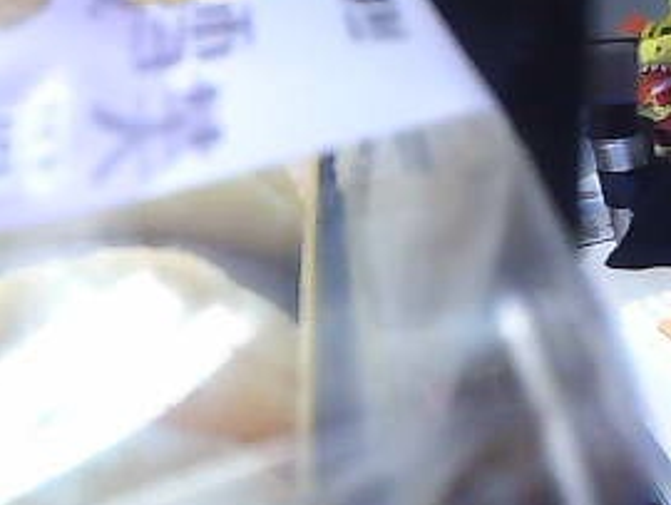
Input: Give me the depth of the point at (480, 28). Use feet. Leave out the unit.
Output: 0.6
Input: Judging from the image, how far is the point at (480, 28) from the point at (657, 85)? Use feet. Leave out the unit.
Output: 4.3
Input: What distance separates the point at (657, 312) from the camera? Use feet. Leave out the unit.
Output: 3.9
